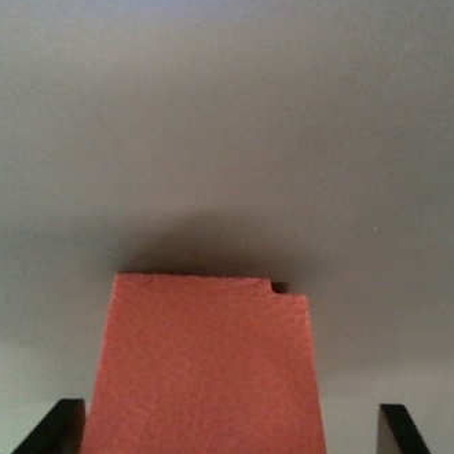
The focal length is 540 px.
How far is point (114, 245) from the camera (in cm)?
15.5
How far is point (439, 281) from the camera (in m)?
0.17
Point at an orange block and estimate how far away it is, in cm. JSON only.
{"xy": [204, 443], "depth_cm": 13.0}
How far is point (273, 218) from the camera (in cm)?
15.1
